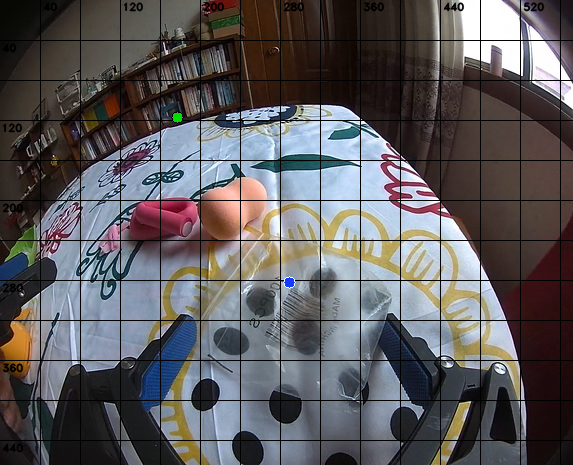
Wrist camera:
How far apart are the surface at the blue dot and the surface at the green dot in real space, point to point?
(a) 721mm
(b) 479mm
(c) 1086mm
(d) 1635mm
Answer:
(d) 1635mm
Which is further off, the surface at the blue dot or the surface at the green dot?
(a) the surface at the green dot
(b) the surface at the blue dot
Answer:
(a) the surface at the green dot
